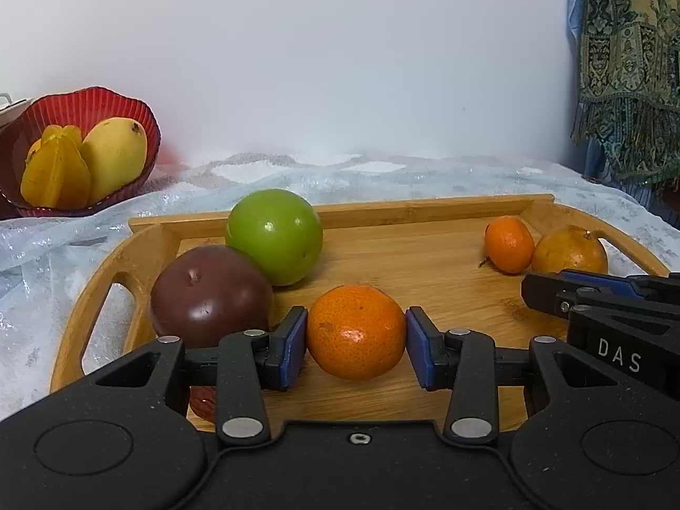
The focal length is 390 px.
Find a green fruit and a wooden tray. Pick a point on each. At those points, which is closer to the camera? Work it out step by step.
Green fruit: at (274, 234), depth ≈ 21.4 cm
Wooden tray: at (413, 211), depth ≈ 32.1 cm
Compare the depths: 21.4 < 32.1
Answer: green fruit
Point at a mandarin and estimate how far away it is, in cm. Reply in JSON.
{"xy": [356, 333], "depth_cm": 13.5}
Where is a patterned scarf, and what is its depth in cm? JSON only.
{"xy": [653, 31], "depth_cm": 47.9}
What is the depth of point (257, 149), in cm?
57.4
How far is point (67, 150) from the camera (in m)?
0.28
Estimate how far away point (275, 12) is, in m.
0.49
